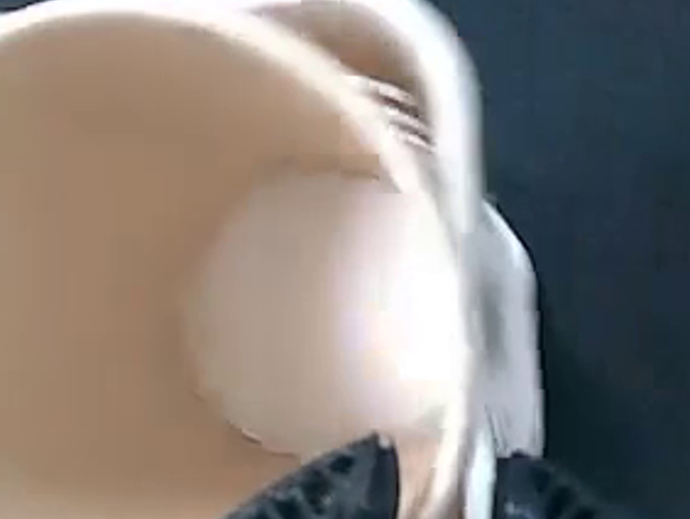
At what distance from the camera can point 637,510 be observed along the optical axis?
257 mm

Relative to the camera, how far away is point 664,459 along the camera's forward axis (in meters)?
0.258

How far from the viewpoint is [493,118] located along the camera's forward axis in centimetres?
28.5

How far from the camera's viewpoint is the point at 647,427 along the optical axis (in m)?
0.260

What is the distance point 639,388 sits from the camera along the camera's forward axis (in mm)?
263

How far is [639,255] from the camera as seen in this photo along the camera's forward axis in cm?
27.0

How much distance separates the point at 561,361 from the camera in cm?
26.8

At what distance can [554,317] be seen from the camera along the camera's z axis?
0.271 meters
